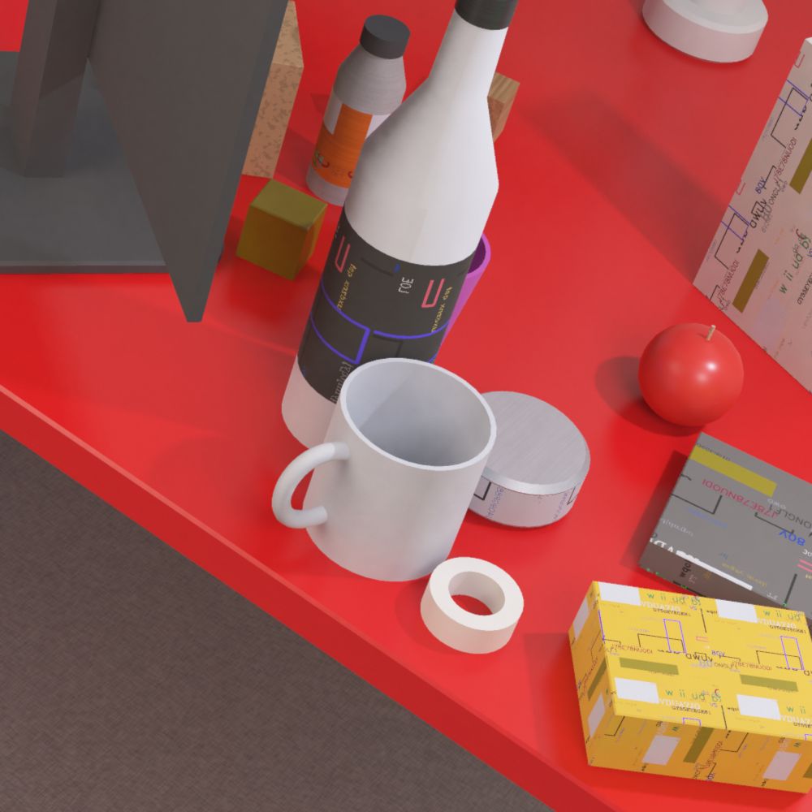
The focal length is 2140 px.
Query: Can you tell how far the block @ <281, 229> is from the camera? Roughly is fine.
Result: 1.3 m
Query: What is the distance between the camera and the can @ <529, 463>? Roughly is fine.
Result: 1.2 m
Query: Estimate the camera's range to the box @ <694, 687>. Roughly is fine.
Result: 1.1 m
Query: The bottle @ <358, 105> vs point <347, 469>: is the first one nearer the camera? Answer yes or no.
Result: No
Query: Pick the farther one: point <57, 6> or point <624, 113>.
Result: Point <624, 113>
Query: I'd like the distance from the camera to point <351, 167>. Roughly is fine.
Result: 1.4 m
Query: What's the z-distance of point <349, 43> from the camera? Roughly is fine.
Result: 1.6 m
